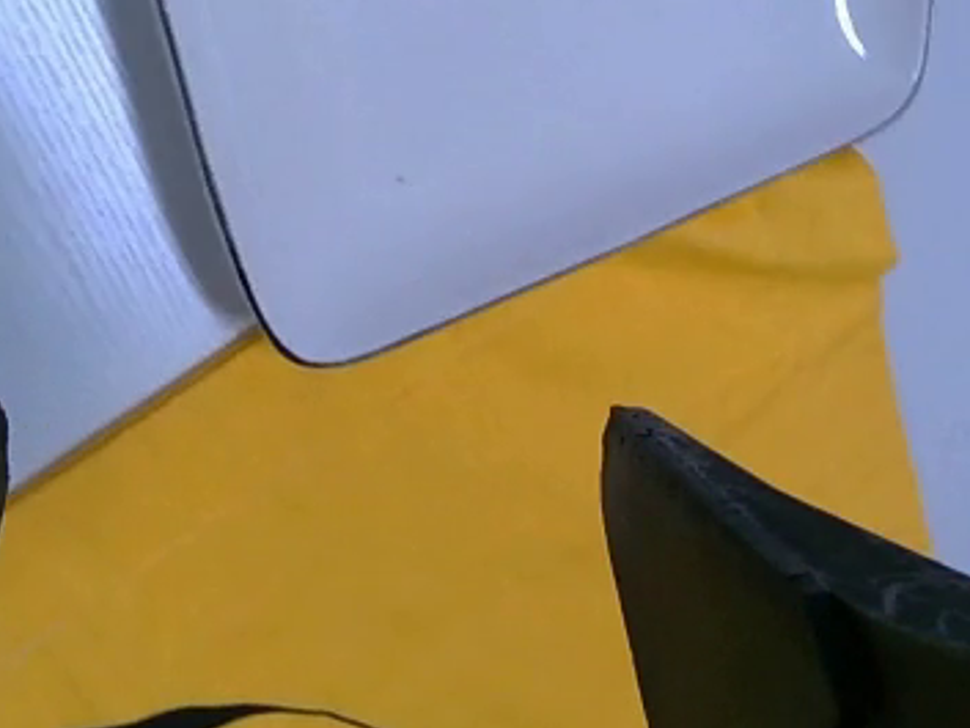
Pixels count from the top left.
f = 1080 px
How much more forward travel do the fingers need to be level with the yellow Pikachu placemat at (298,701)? roughly 4.2 cm
